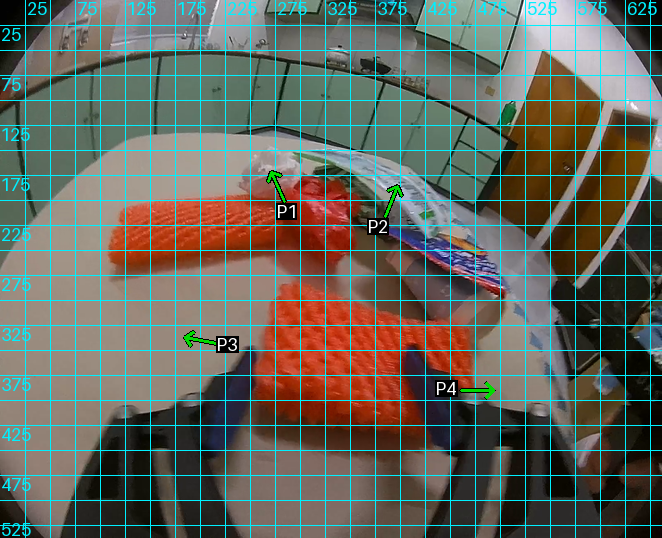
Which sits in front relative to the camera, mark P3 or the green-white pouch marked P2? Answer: mark P3
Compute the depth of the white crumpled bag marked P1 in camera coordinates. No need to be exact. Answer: around 18 cm
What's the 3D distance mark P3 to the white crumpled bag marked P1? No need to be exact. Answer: around 13 cm
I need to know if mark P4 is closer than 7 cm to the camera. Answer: no
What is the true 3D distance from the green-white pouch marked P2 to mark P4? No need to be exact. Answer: around 17 cm
